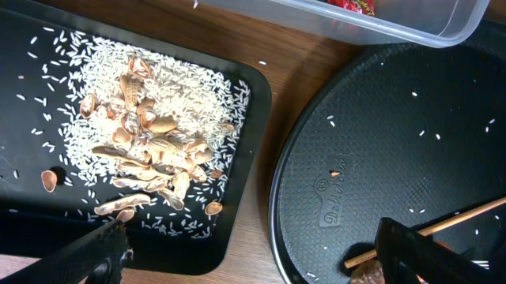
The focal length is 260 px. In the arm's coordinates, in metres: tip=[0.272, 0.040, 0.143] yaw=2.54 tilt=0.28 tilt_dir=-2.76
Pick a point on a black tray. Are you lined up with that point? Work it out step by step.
Black tray: pixel (408, 170)
Going straight down, the gripper lands at: (227, 142)
Offset right in the picture ≈ 0.200 m
Offset up in the picture ≈ -0.039 m
Picture right, in the arm's axes = (cos(yaw), sin(yaw)) = (cos(2.54), sin(2.54)) = (-0.824, 0.566)
Picture up, in the arm's axes = (-sin(yaw), cos(yaw)) = (-0.566, -0.824)
Move = offset right * picture right + offset up * picture up = 0.200 * (-0.824, 0.566) + (-0.039) * (-0.566, -0.824) = (-0.143, 0.145) m
New position = tip + move = (0.272, 0.040) + (-0.143, 0.145) = (0.129, 0.185) m
Length of the move = sqrt((-0.143)^2 + 0.145^2) = 0.204 m
Lined up (within 0.02 m)? 0.204 >= 0.02, so no
